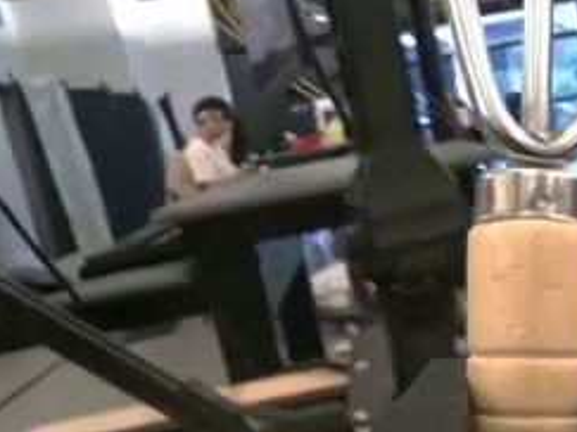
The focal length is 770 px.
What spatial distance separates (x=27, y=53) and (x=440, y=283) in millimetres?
5020

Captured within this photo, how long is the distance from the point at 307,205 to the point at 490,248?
2.877 feet

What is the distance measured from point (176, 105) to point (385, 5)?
4778 millimetres

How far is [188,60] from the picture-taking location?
16.864ft

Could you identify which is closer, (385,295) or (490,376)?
(490,376)

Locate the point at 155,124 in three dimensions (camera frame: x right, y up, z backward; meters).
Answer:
(-0.813, 0.579, -5.220)

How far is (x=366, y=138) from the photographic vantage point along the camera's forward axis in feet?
1.641

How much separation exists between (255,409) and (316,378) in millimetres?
111

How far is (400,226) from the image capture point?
0.487 meters

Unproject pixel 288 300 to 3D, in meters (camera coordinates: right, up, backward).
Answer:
(0.005, -0.122, -1.123)

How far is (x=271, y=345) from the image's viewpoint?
102.9cm

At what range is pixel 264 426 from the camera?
0.528 metres

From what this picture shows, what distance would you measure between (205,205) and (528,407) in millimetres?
924

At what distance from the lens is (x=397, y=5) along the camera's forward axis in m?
0.492

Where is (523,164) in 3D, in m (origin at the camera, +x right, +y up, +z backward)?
(0.034, 0.007, -0.107)

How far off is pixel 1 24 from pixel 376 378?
5.044 metres

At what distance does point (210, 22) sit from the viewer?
5110mm

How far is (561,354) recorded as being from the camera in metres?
0.088

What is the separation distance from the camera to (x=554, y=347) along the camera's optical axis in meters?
0.089
